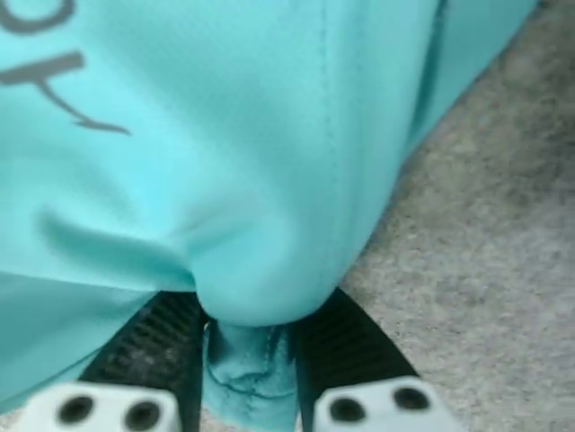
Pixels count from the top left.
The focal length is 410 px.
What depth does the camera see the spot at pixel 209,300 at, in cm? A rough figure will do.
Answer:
11 centimeters from the camera.
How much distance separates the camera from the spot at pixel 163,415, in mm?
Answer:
Roughly 74 millimeters from the viewpoint.
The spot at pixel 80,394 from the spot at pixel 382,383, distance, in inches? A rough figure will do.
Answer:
Looks like 2 inches.
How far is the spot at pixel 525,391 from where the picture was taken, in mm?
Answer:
It's roughly 160 millimeters from the lens.
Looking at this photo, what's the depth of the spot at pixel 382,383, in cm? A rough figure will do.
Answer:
It's roughly 8 centimeters from the lens.
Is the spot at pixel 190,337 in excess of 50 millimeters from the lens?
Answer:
yes
